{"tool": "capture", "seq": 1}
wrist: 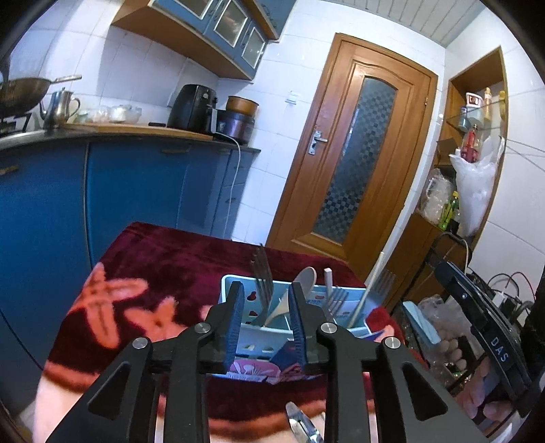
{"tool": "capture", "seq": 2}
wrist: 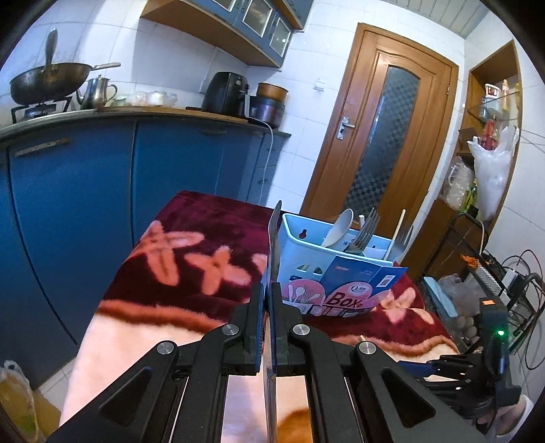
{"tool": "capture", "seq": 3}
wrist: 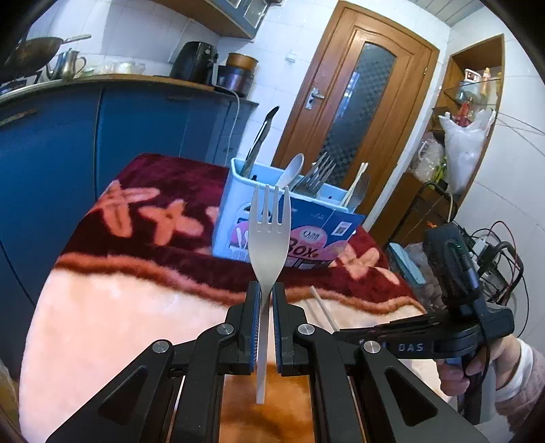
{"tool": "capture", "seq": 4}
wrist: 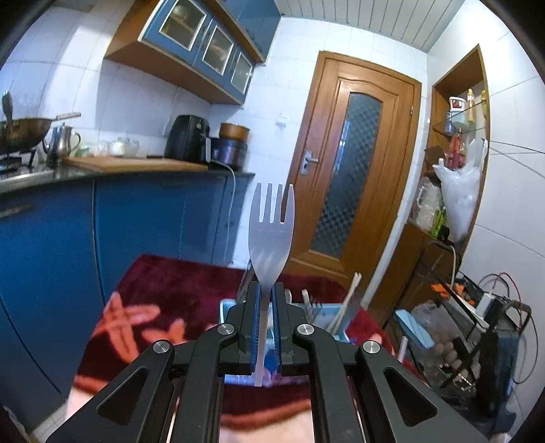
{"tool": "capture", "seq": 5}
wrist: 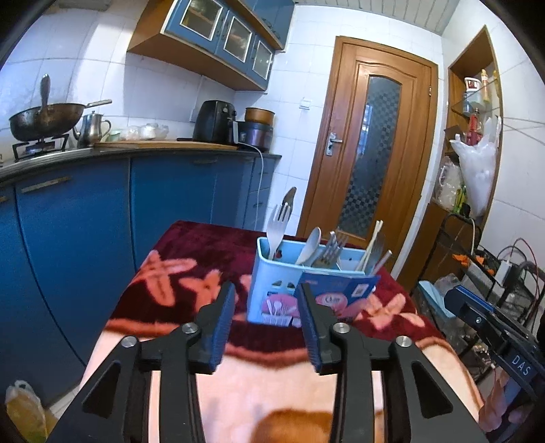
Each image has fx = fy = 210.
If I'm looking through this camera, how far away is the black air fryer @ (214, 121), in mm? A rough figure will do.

1074

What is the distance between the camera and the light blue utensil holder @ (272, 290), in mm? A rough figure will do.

263

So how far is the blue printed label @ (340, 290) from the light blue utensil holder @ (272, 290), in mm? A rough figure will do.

89

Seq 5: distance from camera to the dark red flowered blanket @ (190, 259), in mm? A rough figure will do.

400

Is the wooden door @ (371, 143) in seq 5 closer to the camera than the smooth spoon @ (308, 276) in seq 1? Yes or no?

No.

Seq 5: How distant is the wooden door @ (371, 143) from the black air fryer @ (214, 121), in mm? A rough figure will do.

1090

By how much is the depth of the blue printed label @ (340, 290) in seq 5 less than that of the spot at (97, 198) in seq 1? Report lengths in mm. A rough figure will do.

189

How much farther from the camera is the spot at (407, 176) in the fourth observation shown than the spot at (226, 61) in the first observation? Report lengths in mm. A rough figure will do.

297

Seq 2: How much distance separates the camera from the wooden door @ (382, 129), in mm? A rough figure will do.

1210

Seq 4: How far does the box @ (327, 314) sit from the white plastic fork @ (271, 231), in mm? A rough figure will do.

233

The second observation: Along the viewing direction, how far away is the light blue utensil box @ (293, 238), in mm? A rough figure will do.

212

